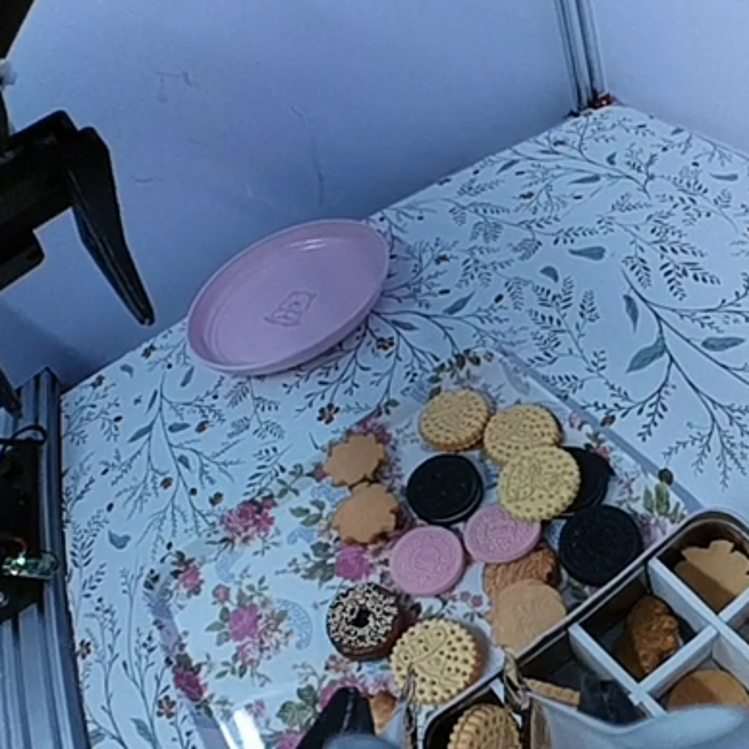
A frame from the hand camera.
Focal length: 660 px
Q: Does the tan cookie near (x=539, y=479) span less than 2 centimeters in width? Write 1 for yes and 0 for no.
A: 0
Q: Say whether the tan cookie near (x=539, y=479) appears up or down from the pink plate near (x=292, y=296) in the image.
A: down
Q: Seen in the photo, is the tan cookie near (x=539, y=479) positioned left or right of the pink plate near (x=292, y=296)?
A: right
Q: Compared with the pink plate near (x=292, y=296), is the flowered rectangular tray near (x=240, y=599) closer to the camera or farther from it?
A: closer
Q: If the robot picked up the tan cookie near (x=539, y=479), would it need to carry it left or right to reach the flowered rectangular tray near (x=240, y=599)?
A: left
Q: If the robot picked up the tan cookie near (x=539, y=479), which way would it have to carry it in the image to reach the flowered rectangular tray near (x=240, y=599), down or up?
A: down
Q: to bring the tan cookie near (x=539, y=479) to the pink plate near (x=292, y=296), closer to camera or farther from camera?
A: farther
